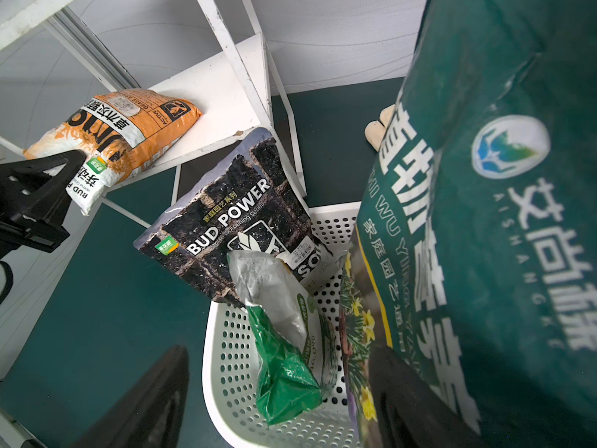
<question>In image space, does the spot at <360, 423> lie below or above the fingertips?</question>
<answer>below</answer>
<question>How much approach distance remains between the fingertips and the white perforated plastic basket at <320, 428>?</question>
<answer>9 centimeters</answer>
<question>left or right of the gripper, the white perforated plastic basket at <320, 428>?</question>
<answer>right</answer>
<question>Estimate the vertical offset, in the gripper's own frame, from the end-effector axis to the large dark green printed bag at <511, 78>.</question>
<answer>up 9 centimeters</answer>
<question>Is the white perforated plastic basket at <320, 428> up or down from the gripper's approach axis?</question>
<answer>down</answer>
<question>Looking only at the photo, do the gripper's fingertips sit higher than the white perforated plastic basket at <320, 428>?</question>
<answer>yes</answer>
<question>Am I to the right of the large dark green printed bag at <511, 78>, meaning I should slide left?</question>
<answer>no</answer>
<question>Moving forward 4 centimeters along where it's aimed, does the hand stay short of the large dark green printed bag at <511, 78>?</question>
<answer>no</answer>
